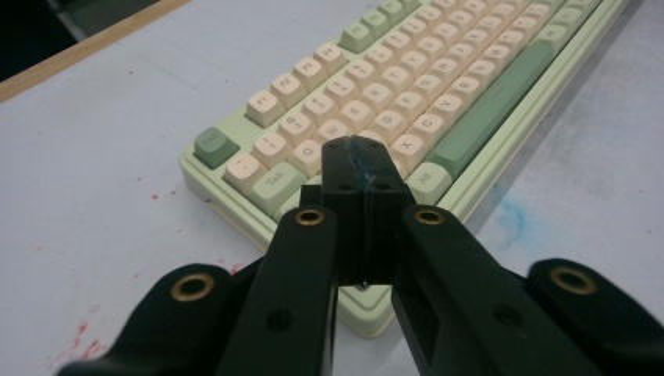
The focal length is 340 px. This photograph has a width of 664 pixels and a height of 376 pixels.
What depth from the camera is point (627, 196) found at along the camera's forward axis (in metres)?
0.169

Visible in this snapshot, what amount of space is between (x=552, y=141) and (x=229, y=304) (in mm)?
206

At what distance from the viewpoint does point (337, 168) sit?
99 mm

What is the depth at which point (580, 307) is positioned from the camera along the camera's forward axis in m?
0.056

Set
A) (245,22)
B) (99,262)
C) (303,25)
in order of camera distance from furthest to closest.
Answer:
1. (245,22)
2. (303,25)
3. (99,262)

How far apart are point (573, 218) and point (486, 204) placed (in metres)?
0.041

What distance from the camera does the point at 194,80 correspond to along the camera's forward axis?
29.1 centimetres

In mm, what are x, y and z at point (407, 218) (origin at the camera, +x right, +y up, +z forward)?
(18, -7, 79)

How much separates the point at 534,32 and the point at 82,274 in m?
0.313

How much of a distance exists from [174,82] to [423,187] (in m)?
0.244

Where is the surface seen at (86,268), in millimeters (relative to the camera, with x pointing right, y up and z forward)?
(-137, -46, 190)

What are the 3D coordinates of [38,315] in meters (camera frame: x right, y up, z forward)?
(-0.153, -0.067, 0.176)

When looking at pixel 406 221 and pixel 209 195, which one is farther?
pixel 209 195

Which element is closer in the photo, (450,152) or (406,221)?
(406,221)

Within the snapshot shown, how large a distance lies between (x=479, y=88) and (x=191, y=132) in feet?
0.646

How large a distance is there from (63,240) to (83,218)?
0.054ft

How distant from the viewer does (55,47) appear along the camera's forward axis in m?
1.342

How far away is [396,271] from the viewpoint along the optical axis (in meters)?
0.087

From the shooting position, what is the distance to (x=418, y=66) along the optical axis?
20.8 centimetres

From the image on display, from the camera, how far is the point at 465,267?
63 mm

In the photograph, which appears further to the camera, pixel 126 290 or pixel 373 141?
pixel 126 290

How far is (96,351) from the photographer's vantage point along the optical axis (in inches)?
6.30

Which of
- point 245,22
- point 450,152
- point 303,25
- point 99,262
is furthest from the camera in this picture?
point 245,22
